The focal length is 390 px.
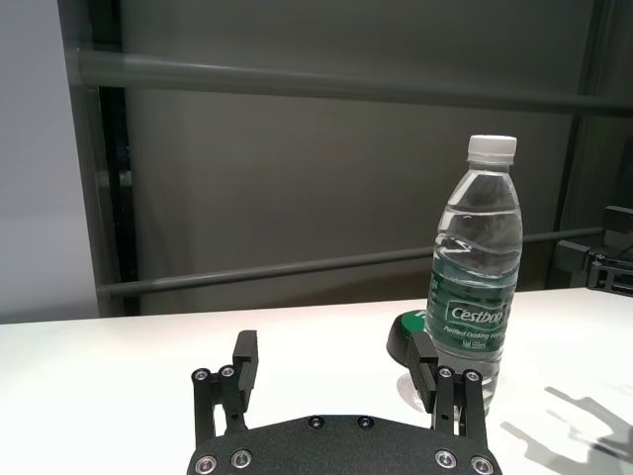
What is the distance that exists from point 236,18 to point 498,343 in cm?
77.7

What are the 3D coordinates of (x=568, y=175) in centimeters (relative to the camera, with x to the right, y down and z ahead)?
(83.4, -20.1, 125.7)

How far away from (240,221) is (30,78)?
531 mm

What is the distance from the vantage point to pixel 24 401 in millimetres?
322

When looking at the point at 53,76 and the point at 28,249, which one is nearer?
the point at 53,76

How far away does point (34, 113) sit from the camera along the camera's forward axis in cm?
40.8

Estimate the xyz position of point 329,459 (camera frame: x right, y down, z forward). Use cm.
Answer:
(0.4, 5.6, 9.7)

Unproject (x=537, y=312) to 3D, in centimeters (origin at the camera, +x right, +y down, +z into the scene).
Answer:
(30.7, 10.3, 52.7)

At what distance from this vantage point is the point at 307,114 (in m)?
0.883

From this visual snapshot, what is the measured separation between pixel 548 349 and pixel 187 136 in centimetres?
73.0

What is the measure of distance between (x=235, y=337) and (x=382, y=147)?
0.689 m

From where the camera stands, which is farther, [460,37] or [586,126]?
[586,126]

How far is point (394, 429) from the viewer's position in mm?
106

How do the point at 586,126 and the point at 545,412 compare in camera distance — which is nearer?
the point at 545,412

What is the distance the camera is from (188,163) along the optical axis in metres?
0.823

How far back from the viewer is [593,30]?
1.116 m

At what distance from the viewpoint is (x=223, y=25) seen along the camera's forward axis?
778mm

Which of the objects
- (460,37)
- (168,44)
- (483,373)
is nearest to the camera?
(483,373)

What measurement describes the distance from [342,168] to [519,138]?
57.7 centimetres

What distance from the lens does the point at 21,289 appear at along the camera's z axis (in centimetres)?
45.2

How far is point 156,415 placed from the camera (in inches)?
12.31

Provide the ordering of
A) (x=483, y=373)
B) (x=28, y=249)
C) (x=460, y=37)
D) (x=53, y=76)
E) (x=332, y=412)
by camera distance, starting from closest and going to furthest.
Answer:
1. (x=483, y=373)
2. (x=332, y=412)
3. (x=53, y=76)
4. (x=28, y=249)
5. (x=460, y=37)

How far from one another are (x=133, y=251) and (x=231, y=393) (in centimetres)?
78.4
